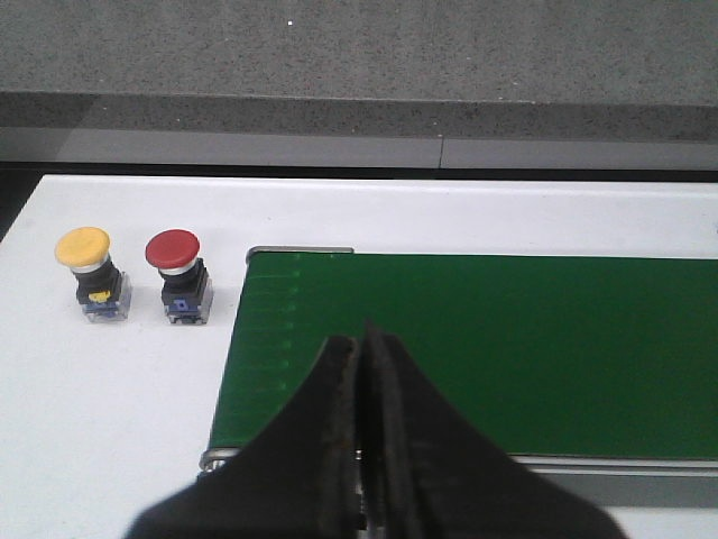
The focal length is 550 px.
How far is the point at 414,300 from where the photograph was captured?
0.38 metres

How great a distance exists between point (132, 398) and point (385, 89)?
338 millimetres

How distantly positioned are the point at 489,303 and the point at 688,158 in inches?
13.15

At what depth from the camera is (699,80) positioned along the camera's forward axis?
52.5 cm

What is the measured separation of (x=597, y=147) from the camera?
553 mm

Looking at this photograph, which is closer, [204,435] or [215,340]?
[204,435]

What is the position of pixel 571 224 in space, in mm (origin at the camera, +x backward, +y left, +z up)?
(-527, -202, 20)

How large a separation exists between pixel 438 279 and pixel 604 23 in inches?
16.18

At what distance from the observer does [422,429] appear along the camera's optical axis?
0.08m

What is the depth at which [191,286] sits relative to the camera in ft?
1.38

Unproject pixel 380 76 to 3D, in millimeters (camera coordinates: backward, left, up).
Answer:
(-532, -20, 162)

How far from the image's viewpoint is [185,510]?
0.184 ft

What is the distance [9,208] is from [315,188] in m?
0.30

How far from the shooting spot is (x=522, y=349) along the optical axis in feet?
1.15

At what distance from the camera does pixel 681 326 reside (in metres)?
0.36

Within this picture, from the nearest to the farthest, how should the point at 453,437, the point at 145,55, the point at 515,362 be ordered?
the point at 453,437, the point at 515,362, the point at 145,55

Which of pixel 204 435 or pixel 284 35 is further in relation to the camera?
pixel 284 35

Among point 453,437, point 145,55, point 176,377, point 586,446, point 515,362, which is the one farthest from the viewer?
point 145,55

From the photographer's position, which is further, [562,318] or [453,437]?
[562,318]

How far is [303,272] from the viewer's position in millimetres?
396

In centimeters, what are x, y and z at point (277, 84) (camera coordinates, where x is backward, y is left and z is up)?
(-52.1, 7.8, 15.1)

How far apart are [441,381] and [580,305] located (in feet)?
0.38

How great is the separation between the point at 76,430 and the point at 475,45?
0.50m
